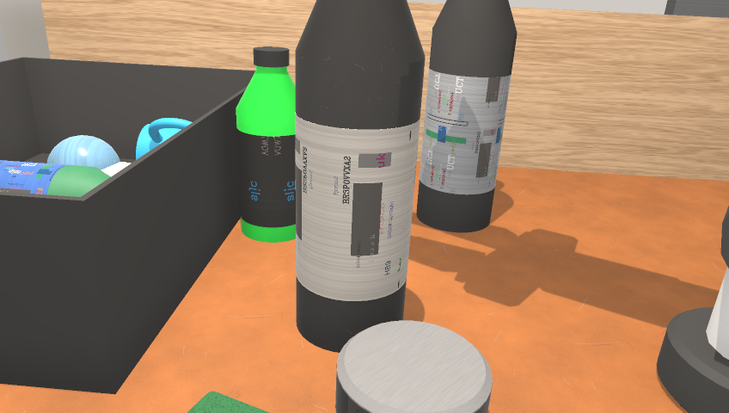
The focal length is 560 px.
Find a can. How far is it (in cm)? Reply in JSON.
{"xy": [411, 372], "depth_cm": 29.5}
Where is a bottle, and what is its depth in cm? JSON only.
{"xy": [267, 149], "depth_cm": 47.1}
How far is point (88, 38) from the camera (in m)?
0.913
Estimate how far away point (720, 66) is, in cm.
86.2
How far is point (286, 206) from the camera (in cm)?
49.6
